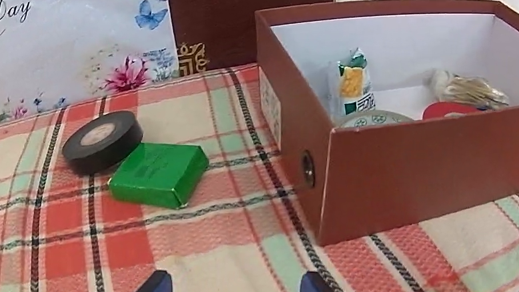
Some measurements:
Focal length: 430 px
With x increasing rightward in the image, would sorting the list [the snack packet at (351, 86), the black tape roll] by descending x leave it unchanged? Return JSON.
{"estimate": "yes"}

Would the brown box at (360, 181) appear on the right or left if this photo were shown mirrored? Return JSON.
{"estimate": "left"}

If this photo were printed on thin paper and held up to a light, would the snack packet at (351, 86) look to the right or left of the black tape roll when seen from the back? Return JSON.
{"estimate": "left"}

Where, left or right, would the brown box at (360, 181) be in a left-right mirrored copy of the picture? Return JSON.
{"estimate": "left"}

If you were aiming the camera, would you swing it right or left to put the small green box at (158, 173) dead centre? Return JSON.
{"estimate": "left"}

